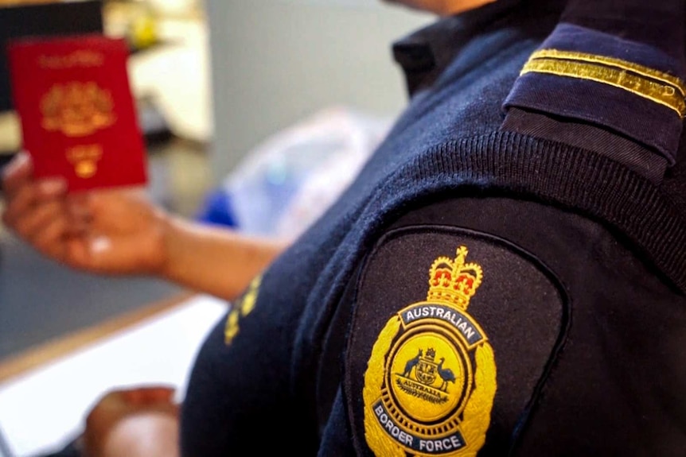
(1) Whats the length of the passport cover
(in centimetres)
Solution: 12.1 centimeters.
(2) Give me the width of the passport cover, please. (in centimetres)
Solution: 8.6 centimeters.
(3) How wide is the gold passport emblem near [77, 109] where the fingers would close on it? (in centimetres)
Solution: 5.3 centimeters.
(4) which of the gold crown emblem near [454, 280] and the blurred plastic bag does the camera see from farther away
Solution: The blurred plastic bag.
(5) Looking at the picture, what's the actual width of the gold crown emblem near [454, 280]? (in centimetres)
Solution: 2.4 centimeters.
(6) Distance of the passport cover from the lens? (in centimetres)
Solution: 73.0 centimeters.
